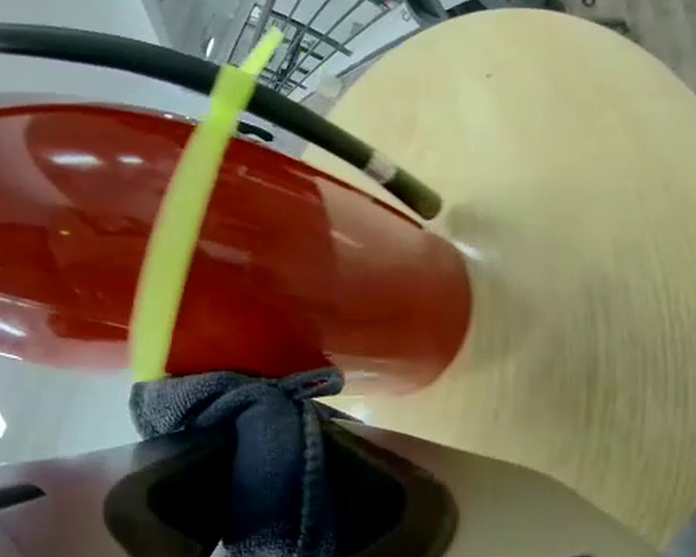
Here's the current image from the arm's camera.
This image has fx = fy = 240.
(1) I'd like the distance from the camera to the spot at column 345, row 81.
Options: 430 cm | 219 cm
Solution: 219 cm
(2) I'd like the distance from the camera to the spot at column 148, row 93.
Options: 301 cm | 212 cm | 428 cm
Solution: 301 cm
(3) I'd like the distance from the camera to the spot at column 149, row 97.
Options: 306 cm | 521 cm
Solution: 306 cm
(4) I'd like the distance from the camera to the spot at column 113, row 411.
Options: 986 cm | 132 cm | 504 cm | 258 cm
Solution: 258 cm
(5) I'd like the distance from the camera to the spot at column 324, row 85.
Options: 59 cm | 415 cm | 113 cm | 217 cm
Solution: 217 cm
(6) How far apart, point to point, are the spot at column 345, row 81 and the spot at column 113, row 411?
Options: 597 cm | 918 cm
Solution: 597 cm
